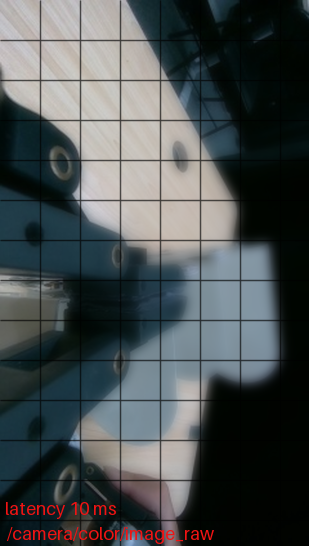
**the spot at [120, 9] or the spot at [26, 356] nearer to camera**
the spot at [26, 356]

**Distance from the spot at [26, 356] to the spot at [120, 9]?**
Around 0.448 m.

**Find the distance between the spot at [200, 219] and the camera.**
It's 0.507 m away.

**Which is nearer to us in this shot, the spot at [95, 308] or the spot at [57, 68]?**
It's the spot at [95, 308].

